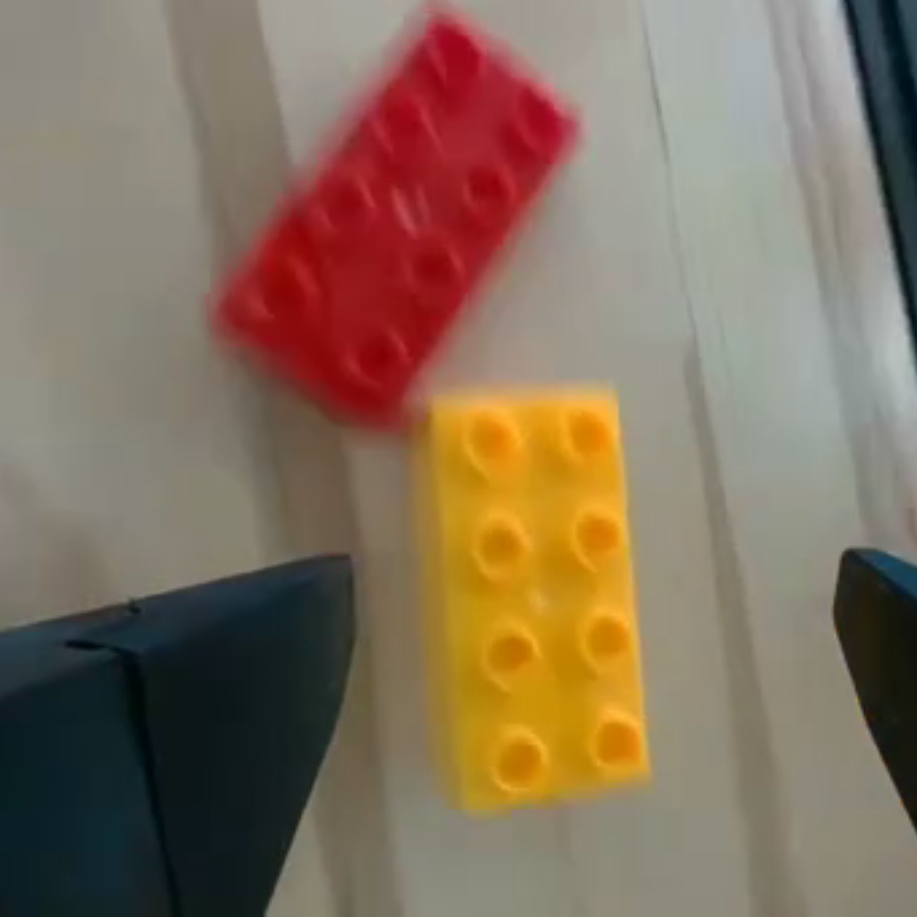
Input: If the red block seen at (345, 294) were packed so it is in the same image column as the yellow block seen at (531, 592), would that mean pushing it right?
A. no
B. yes
Output: B
Input: If someone meant to list the red block seen at (345, 294) and the yellow block seen at (531, 592) from left to right but mistakenly went right to left, which would they name first, the yellow block seen at (531, 592) or the red block seen at (345, 294)?
A. the red block
B. the yellow block
Output: B
